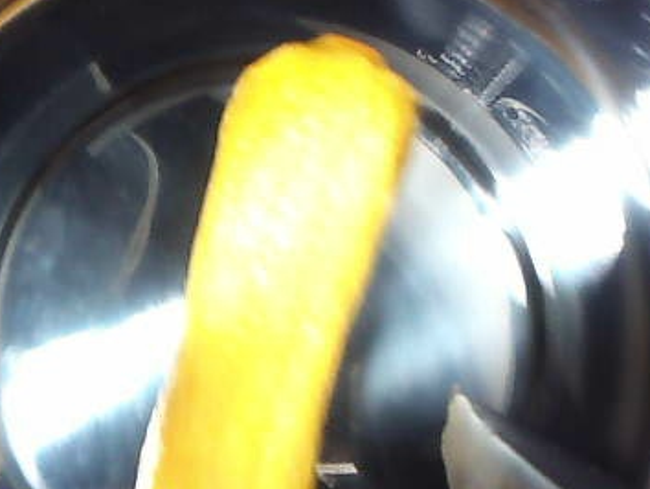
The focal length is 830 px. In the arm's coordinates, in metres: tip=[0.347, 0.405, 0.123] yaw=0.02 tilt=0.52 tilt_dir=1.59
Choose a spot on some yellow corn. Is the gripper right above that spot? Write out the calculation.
Yellow corn: pixel (272, 348)
Going straight down, the gripper lands at: (220, 409)
Gap right in the image ≈ 0.009 m
Gap up in the image ≈ 0.011 m
Image right, in the arm's axes = (cos(yaw), sin(yaw)) = (cos(0.02), sin(0.02)) = (1.000, 0.020)
Image up, in the arm's axes = (-sin(yaw), cos(yaw)) = (-0.020, 1.000)
Move = gap right · image right + gap up · image up = 0.009 · (1.000, 0.020) + 0.011 · (-0.020, 1.000) = (0.009, 0.011) m
New position = tip + move = (0.347, 0.405) + (0.009, 0.011) = (0.356, 0.416) m
Distance to move = √(0.009² + 0.011²) = 0.014 m
Lined up (within 0.02 m)? 0.014 < 0.02, so yes
